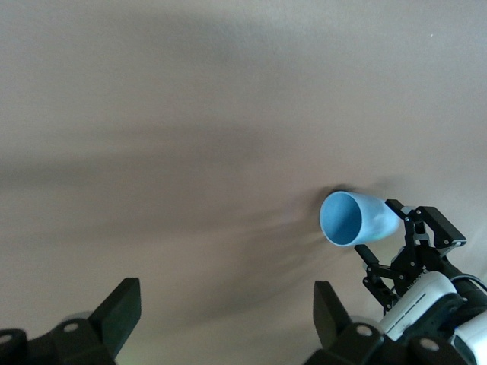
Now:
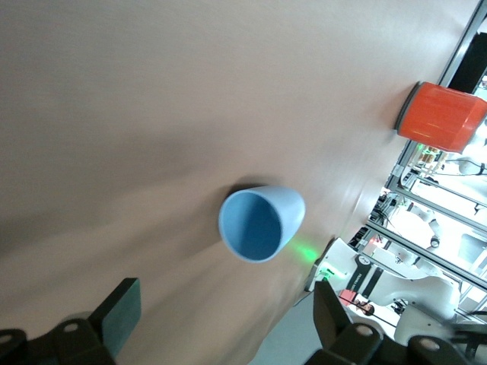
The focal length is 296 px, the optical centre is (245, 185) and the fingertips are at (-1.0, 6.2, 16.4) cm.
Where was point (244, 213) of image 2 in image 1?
[343, 211]
